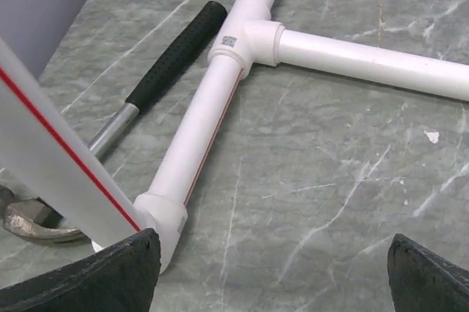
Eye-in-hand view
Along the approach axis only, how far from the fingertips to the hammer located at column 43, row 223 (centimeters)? About 5.9 cm
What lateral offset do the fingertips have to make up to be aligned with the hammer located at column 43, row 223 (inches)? Left: 6.0 in
